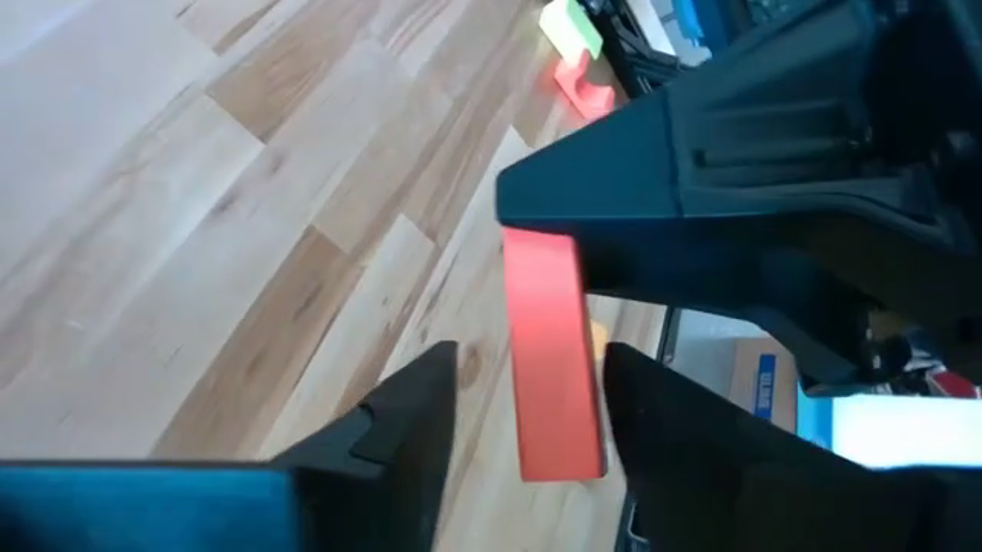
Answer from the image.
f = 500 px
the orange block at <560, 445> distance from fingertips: 23mm
